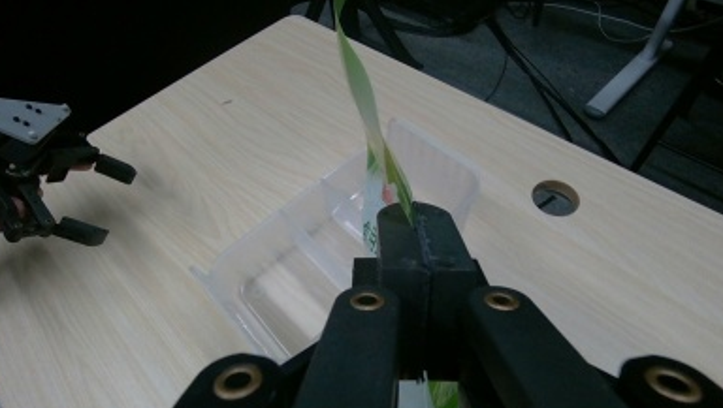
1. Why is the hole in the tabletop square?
The hole in the tabletop is actually round, not square.
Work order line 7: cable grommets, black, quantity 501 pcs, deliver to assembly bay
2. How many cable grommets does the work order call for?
501 pcs
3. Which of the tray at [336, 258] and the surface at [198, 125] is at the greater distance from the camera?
The surface at [198, 125].
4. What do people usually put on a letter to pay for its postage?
A stamp
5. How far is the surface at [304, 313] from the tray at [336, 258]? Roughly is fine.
0.06 m.
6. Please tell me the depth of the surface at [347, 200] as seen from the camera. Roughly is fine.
0.45 m.
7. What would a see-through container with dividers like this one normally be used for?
Sorting and storing small items
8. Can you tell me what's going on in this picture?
A black robotic gripper holds a thin green and white piece of packaging over a clear divided container on a light wooden table, with another gripper off to the left.
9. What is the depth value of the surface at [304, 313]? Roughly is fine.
0.39 m.
